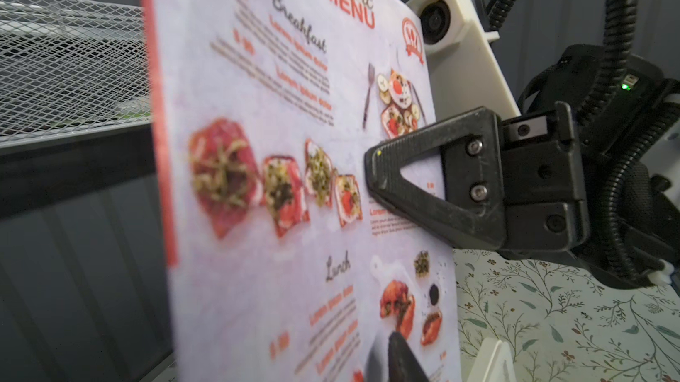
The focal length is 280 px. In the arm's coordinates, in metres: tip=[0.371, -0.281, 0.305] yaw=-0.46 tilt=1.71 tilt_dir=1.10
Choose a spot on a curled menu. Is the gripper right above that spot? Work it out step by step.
Curled menu: pixel (288, 72)
Going straight down, the gripper lands at: (342, 346)
Error right in the picture: about -0.007 m
Error up in the picture: about 0.010 m
Picture right, in the arm's axes = (cos(yaw), sin(yaw)) = (cos(-0.46), sin(-0.46)) = (0.896, -0.444)
Picture up, in the arm's axes = (-sin(yaw), cos(yaw)) = (0.444, 0.896)
Move = error right * picture right + error up * picture up = -0.007 * (0.896, -0.444) + 0.010 * (0.444, 0.896) = (-0.002, 0.012) m
New position = tip + move = (0.371, -0.281) + (-0.002, 0.012) = (0.369, -0.269) m
Distance to move = sqrt((-0.002)^2 + 0.012^2) = 0.012 m
Lined up (within 0.02 m)? 0.012 < 0.02, so yes
